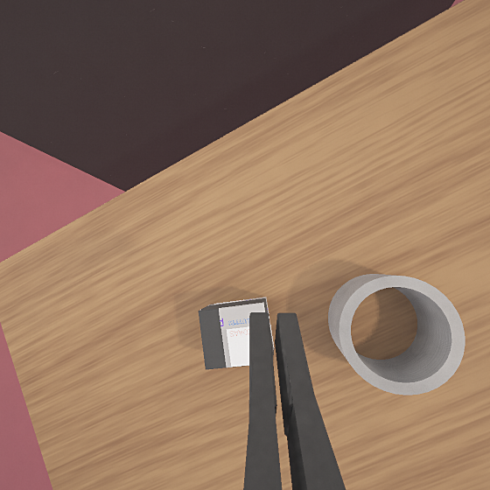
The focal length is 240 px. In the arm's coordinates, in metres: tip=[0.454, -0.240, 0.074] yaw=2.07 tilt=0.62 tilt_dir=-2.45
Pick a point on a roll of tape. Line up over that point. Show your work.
Roll of tape: pixel (428, 344)
Spot straight below the gripper: (277, 290)
Error right in the image ≈ 0.135 m
Error up in the image ≈ -0.042 m
Image right, in the arm's axes = (cos(yaw), sin(yaw)) = (cos(2.07), sin(2.07)) = (-0.479, 0.878)
Image up, in the arm's axes = (-sin(yaw), cos(yaw)) = (-0.878, -0.479)
Move = error right × image right + error up × image up = 0.135 × (-0.479, 0.878) + (-0.042) × (-0.878, -0.479) = (-0.028, 0.139) m
Target = tip + move = (0.454, -0.240) + (-0.028, 0.139) = (0.426, -0.101) m
Length of the move = √((-0.028)² + 0.139²) = 0.142 m
Already lined up (within 0.02 m)? 0.142 ≥ 0.02, so no
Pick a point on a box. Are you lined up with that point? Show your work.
Box: pixel (228, 332)
Spot straight below the gripper: (277, 290)
Error right in the image ≈ -0.043 m
Error up in the image ≈ -0.035 m
Image right, in the arm's axes = (cos(yaw), sin(yaw)) = (cos(2.07), sin(2.07)) = (-0.479, 0.878)
Image up, in the arm's axes = (-sin(yaw), cos(yaw)) = (-0.878, -0.479)
Move = error right × image right + error up × image up = -0.043 × (-0.479, 0.878) + (-0.035) × (-0.878, -0.479) = (0.051, -0.021) m
Target = tip + move = (0.454, -0.240) + (0.051, -0.021) = (0.505, -0.261) m
Length of the move = √(0.051² + (-0.021)²) = 0.055 m
Lined up (within 0.02 m)? 0.055 ≥ 0.02, so no
